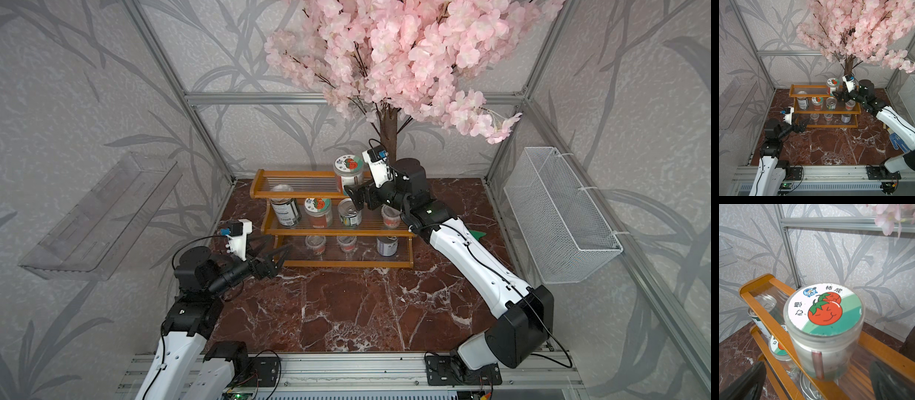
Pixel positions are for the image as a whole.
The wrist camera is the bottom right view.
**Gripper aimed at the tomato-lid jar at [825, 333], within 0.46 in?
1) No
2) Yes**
1

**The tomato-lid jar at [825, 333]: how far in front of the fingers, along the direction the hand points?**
0.007 m

